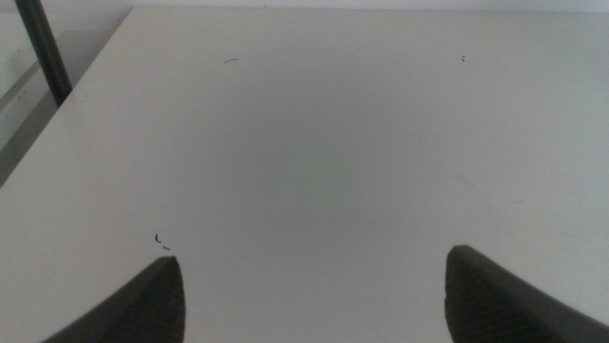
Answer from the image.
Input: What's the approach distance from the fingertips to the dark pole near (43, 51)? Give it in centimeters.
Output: 29.8 centimeters
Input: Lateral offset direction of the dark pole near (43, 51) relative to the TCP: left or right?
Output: left
